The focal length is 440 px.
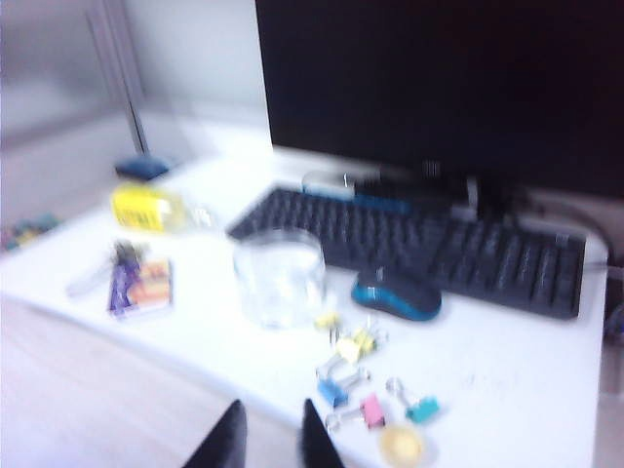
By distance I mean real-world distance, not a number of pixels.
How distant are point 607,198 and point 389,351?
302mm

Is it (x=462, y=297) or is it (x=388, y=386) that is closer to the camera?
(x=388, y=386)

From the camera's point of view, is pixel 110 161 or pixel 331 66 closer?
pixel 331 66

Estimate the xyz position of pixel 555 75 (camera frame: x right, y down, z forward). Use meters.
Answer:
(0.248, -0.164, 0.465)

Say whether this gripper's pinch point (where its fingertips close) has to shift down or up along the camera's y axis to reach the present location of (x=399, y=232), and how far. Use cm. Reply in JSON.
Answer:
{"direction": "up", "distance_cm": 3.7}

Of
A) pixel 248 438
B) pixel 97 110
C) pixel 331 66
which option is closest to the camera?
pixel 248 438

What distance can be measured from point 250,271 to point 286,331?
3.04 inches

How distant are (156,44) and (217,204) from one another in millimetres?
405

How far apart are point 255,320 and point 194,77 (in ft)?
1.973

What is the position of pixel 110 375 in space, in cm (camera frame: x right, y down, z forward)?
(-23.4, 16.2, 50.4)

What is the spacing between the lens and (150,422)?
0.448 m

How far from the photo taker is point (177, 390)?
0.480 metres

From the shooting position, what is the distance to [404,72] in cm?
54.9

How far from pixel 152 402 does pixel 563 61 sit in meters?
0.553

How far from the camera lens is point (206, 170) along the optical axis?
87.1 cm

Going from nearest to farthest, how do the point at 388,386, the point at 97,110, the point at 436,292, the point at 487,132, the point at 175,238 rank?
the point at 388,386
the point at 436,292
the point at 487,132
the point at 175,238
the point at 97,110

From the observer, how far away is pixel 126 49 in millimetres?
929

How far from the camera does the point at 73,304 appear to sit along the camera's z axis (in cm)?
52.9

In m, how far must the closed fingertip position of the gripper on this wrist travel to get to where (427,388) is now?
0.331

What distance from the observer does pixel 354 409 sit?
37.9 centimetres

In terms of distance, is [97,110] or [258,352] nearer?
[258,352]

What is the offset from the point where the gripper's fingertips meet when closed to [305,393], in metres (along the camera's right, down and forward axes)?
(-0.002, 0.106, 0.301)

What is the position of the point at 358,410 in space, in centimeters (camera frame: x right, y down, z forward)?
(3.4, 15.1, 37.7)

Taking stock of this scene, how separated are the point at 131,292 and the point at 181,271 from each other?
66mm

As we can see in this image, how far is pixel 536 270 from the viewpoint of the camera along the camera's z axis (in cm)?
49.0

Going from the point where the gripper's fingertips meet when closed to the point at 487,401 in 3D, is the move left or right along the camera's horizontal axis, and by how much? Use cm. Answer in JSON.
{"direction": "right", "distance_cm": 15.3}

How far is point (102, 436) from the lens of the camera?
1.434 feet
